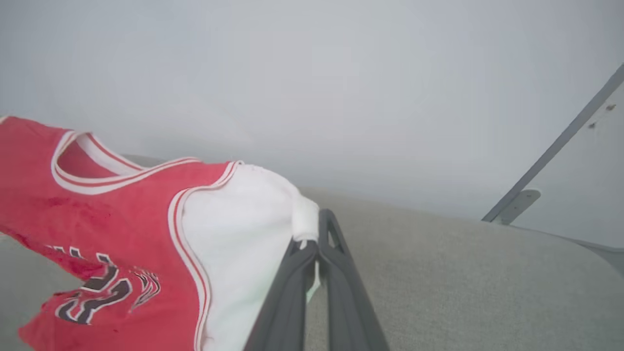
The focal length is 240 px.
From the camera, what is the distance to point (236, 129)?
0.56 meters

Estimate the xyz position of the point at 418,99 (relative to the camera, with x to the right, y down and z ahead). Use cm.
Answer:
(17.9, -12.5, 40.5)

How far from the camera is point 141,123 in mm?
588

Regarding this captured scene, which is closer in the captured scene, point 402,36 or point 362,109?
point 402,36

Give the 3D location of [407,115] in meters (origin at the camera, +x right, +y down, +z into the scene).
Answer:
(0.171, -0.105, 0.432)

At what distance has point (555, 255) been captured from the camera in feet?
1.13

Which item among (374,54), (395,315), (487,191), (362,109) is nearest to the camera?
(395,315)

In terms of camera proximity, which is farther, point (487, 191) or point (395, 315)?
point (487, 191)

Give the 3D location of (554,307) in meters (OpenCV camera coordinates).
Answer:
(0.316, 0.174, 0.298)

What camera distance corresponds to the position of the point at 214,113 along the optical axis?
53.4 cm

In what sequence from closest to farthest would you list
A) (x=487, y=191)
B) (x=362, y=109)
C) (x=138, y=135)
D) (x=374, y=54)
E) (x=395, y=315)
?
(x=395, y=315) < (x=374, y=54) < (x=362, y=109) < (x=487, y=191) < (x=138, y=135)

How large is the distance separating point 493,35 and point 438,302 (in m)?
0.36

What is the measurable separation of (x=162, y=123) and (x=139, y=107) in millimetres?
60

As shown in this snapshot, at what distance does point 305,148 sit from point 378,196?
0.735 feet

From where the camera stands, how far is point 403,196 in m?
0.59

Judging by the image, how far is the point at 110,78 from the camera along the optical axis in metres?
0.52

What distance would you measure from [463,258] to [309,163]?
0.36 m

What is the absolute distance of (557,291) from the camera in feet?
1.02

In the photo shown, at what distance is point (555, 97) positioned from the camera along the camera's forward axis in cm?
34.9

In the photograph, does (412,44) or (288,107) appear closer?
(412,44)

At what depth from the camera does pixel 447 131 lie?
0.44 m

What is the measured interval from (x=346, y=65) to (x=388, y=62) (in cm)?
6.6

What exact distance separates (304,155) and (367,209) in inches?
8.78
